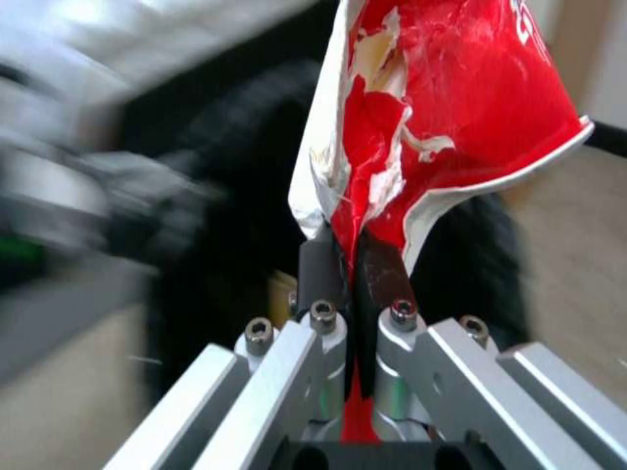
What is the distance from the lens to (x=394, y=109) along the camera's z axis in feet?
0.422

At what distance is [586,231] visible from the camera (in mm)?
639

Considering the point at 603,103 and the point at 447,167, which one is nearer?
the point at 447,167

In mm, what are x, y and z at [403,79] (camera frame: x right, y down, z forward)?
(36, -48, 128)

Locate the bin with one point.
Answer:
(255,189)

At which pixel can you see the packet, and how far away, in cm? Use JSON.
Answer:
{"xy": [457, 97], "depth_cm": 12.5}

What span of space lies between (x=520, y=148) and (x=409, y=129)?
4.2cm

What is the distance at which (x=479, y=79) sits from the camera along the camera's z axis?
0.122 meters

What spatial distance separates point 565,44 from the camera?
0.648 meters

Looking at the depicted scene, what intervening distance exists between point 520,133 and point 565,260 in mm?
629

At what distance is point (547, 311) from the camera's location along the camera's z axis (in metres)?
0.544

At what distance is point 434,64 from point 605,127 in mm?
940

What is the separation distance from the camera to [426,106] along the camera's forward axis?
0.417ft

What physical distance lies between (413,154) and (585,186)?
83.3cm

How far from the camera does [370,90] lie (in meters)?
0.129

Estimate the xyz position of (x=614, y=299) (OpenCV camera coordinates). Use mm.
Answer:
(513, 81, 541)

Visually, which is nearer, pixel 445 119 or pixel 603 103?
pixel 445 119

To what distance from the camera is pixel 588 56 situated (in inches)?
29.31

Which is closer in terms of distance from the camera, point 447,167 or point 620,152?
point 447,167
